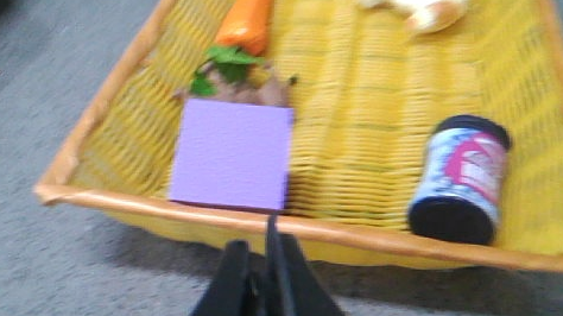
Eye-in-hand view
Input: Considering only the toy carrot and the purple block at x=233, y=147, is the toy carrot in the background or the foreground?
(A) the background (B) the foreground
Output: A
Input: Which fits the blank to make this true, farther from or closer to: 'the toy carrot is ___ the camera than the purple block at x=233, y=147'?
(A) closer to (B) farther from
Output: B
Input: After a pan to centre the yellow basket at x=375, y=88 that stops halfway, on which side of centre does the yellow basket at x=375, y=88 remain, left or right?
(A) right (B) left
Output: A
